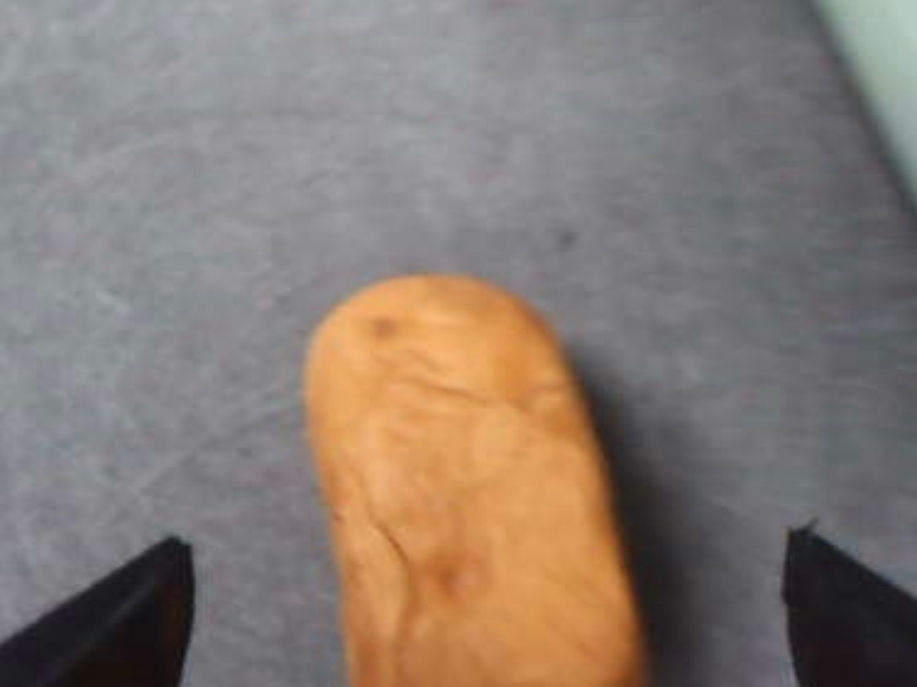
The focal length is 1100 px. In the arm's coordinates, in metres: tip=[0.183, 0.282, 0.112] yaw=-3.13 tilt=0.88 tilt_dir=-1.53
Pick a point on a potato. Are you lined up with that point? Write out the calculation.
Potato: at (470, 543)
Where the gripper would land if lowered straight down: (501, 659)
Error right in the picture ≈ -0.005 m
Error up in the picture ≈ 0.017 m
Picture right, in the arm's axes = (cos(yaw), sin(yaw)) = (cos(-3.13), sin(-3.13)) = (-1.000, -0.012)
Picture up, in the arm's axes = (-sin(yaw), cos(yaw)) = (0.012, -1.000)
Move = error right × picture right + error up × picture up = -0.005 × (-1.000, -0.012) + 0.017 × (0.012, -1.000) = (0.005, -0.017) m
Goal = tip + move = (0.183, 0.282) + (0.005, -0.017) = (0.188, 0.265) m
Distance to move = √(0.005² + (-0.017)²) = 0.018 m
Lined up (within 0.02 m)? 0.018 < 0.02, so yes
